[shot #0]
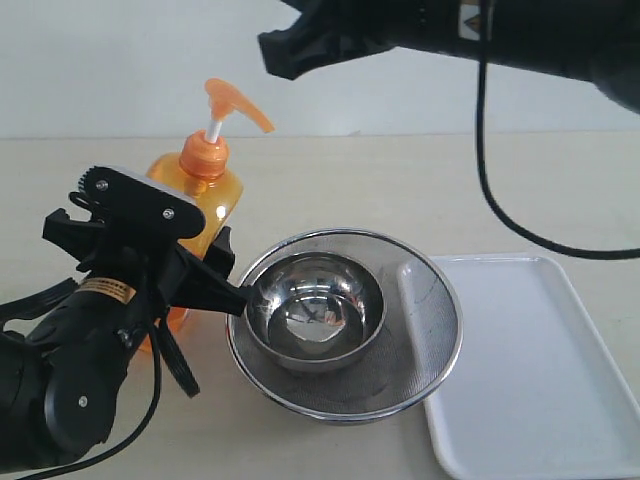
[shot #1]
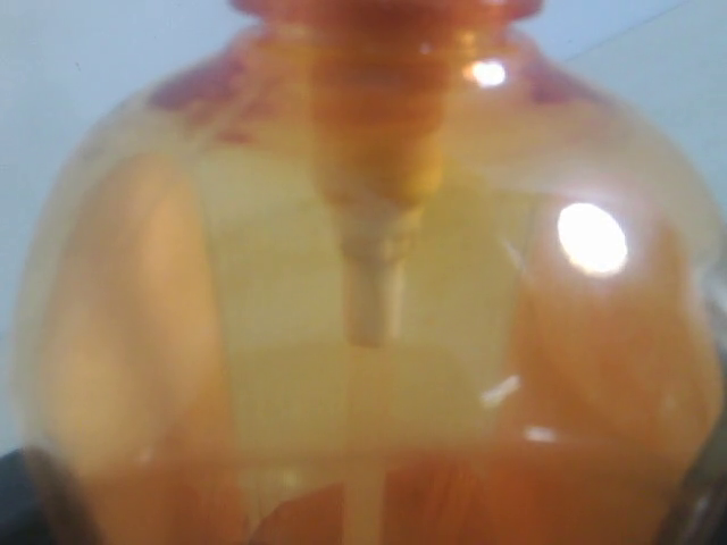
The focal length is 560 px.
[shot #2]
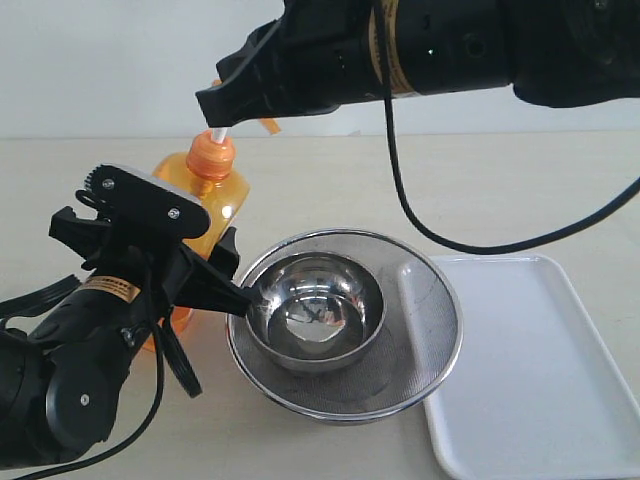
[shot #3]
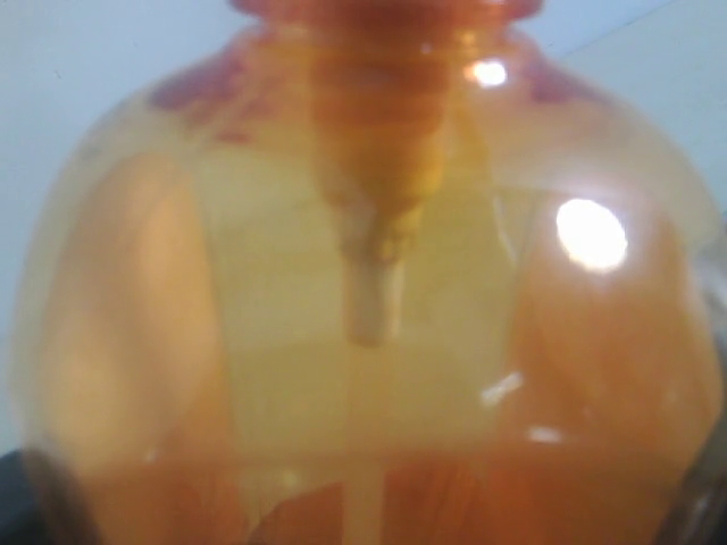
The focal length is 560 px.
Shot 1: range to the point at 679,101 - 400 millimeters
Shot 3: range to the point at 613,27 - 504 millimeters
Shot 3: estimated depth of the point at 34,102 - 422 millimeters
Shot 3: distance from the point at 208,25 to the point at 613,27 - 351 millimeters
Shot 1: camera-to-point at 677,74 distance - 429 millimeters
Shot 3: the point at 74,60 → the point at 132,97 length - 45 millimeters
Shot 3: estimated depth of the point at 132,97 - 436 millimeters
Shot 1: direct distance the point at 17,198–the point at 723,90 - 543 millimeters
